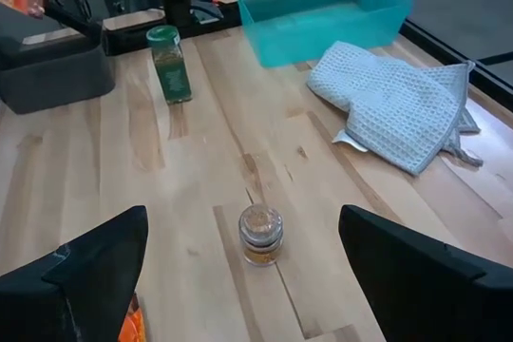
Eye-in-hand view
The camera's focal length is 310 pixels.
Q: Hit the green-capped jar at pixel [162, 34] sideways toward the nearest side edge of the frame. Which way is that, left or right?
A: Left
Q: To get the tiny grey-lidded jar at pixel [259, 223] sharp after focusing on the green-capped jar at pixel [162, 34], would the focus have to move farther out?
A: No
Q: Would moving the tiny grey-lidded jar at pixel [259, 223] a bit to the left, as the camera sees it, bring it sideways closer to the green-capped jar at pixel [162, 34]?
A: Yes
